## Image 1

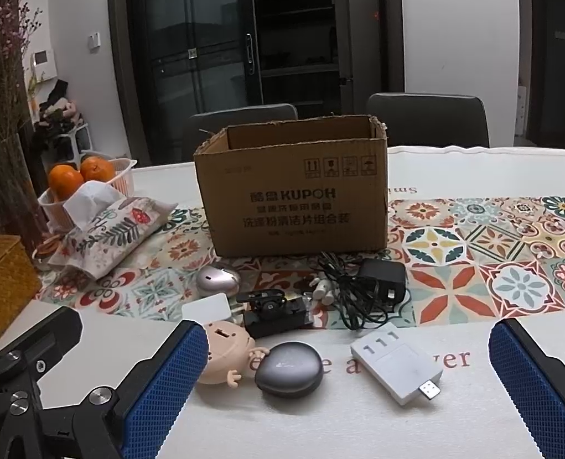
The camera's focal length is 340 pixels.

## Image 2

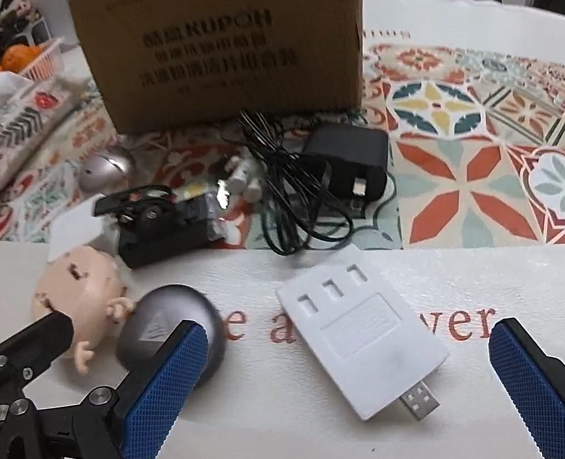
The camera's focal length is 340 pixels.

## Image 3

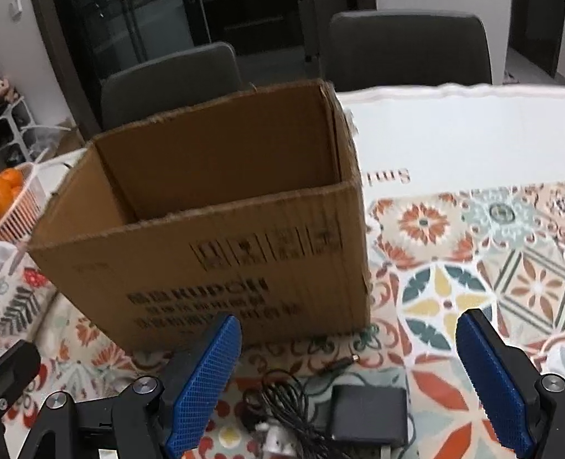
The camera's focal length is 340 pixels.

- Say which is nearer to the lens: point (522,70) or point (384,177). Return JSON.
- {"estimate": "point (384,177)"}
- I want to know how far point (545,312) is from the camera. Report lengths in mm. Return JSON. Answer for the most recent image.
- {"estimate_mm": 221}
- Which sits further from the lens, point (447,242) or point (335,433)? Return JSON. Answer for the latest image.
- {"estimate": "point (447,242)"}
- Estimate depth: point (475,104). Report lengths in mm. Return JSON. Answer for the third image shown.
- {"estimate_mm": 468}
